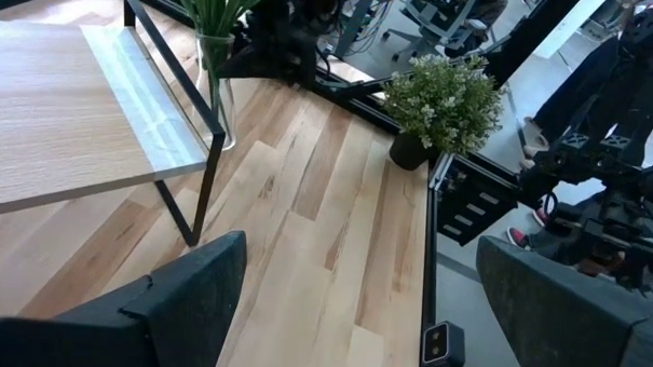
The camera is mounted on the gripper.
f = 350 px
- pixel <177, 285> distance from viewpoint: 70 mm.
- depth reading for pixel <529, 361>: 81 mm.
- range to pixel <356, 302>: 447 mm.
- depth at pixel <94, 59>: 326 mm.
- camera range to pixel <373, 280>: 480 mm.
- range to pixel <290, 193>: 521 mm.
